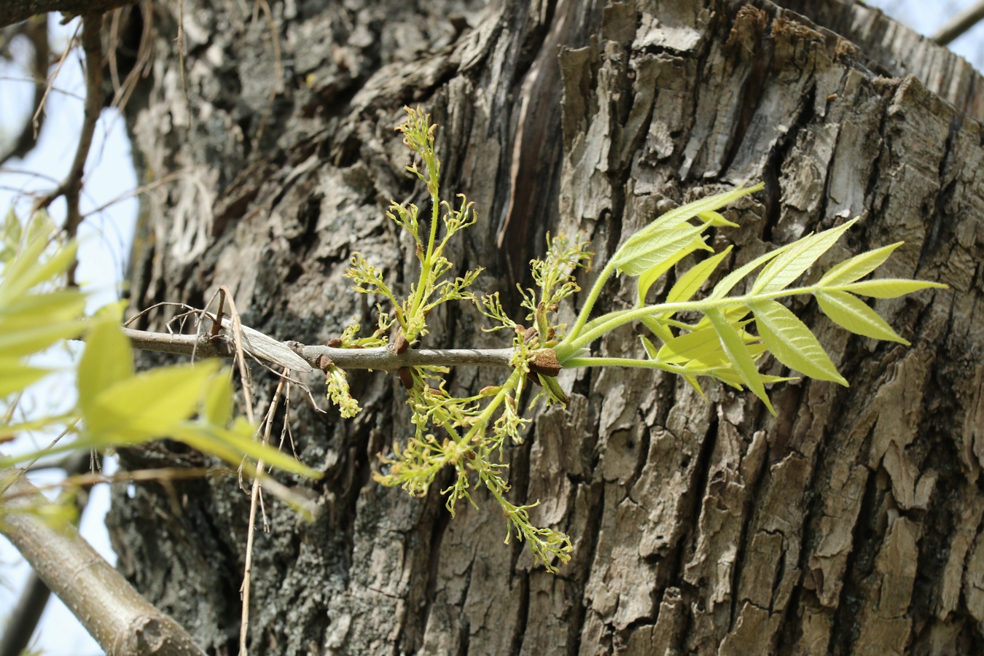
What's the camera depth reading for the green leaflet at <238, 444> in cm? A rough figure will do.
20
is point <651, 159> further away than 75 centimetres from cam
Yes or no?
No.
Compared with point <888, 362>, is the branch at <315, 352> closer to the camera? Yes or no?
Yes.
How far is point <20, 325> from where the picture was taken in cm? A rough figure will do.
20
At what distance from the camera does point <971, 476> appear in cm? A rough figure will do.
46
From the branch at <315, 352>, how far is the green leaflet at <238, 444> in cm? A rough figure will do.
16
